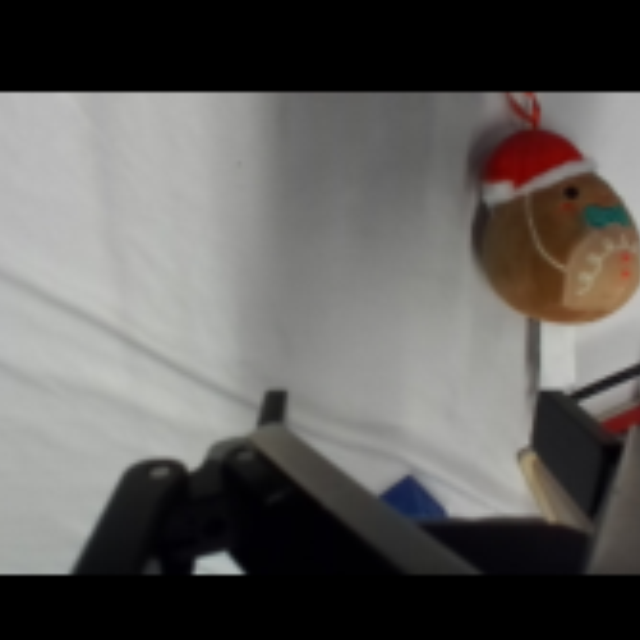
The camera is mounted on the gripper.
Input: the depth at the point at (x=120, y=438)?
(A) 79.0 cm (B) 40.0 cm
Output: (B) 40.0 cm
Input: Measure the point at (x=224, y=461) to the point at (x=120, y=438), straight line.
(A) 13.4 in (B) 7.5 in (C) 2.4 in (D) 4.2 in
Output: (A) 13.4 in
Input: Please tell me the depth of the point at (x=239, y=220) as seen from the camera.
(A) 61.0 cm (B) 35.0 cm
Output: (B) 35.0 cm
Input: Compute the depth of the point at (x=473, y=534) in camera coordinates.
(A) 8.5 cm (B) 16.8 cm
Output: (A) 8.5 cm
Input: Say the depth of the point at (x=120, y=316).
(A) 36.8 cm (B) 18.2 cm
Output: (A) 36.8 cm
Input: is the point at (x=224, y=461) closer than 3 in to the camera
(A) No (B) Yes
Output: (A) No
